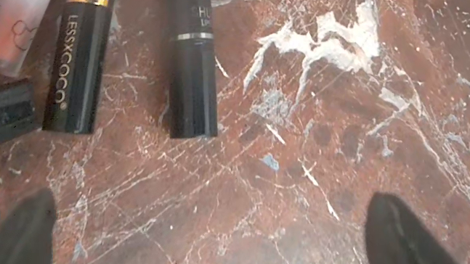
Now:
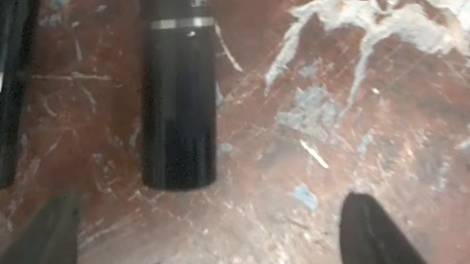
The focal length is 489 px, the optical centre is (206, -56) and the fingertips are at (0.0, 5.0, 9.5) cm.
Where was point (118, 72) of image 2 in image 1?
[151, 74]
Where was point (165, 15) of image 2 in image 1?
[187, 30]
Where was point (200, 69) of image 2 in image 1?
[206, 71]
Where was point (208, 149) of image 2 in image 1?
[212, 124]
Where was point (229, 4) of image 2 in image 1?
[219, 34]
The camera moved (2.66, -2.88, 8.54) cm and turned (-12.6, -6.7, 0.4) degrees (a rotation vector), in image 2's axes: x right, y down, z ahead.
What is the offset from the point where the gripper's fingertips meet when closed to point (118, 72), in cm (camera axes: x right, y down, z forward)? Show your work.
In image 1: (151, 74)
Lens distortion: small
Corrected for the turn = (151, 74) rotated by (12.6, 6.7, -0.4) degrees = (210, -37)
Parallax in y = -37 - 72 = -109 px
Pixels from centre = -37 - (-56) = 19 px
Depth = (focal length * move down - pixels from centre * move ahead) / parallax = (489 * (-2.88) - 19 * 8.54) / (-109) = (-1408.32 - 162.26) / (-109) = -1570.58 / (-109) = 14.4 cm
Right of the camera ~ -2.6 cm
Down from the camera ~ 3.5 cm
Offset = (right, down, depth) - fingertips = (-2.6, 3.5, 14.4) - (0.0, 5.0, 9.5) = (-2.6, -1.5, 4.9) cm
Between the fingers? no
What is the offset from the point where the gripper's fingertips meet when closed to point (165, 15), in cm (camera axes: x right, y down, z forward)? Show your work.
In image 1: (187, 30)
Lens distortion: small
Corrected for the turn = (187, 30) rotated by (12.6, 6.7, -0.4) degrees = (245, -79)
Parallax in y = -79 - 15 = -94 px
Pixels from centre = -79 - (-56) = -23 px
Depth = (focal length * move down - pixels from centre * move ahead) / parallax = (489 * (-2.88) - (-23) * 8.54) / (-94) = (-1408.32 - (-196.42)) / (-94) = -1211.9 / (-94) = 12.9 cm
Right of the camera = (x - centre x) * depth / focal length = (165 - 206) * 12.9 / 489 = -1.1 cm
Down from the camera = (y - centre y) * depth / focal length = (15 - (-56)) * 12.9 / 489 = 1.9 cm
Offset = (right, down, depth) - fingertips = (-1.1, 1.9, 12.9) - (0.0, 5.0, 9.5) = (-1.1, -3.1, 3.4) cm
Between the fingers? no
